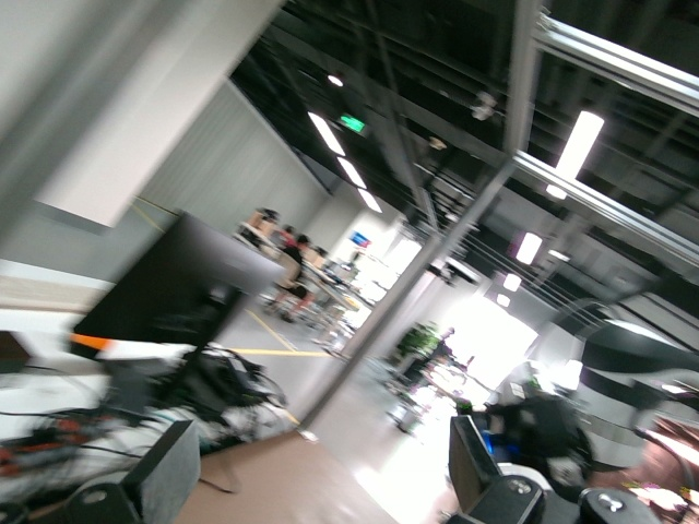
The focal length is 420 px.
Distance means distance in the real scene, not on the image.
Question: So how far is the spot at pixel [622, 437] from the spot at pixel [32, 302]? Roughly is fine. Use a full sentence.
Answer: The distance of the spot at pixel [622, 437] from the spot at pixel [32, 302] is about 120 centimetres.

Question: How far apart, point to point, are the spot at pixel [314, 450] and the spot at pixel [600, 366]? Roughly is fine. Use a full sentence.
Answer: The distance of the spot at pixel [314, 450] from the spot at pixel [600, 366] is about 113 centimetres.

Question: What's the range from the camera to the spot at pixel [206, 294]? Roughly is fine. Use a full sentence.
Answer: In this image, the depth of the spot at pixel [206, 294] is roughly 103 centimetres.

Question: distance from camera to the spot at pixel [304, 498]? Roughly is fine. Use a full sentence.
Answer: Along the camera's viewing axis, the spot at pixel [304, 498] is 109 centimetres out.

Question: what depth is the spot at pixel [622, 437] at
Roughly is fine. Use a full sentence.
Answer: The picture puts the spot at pixel [622, 437] at a depth of 43 centimetres.

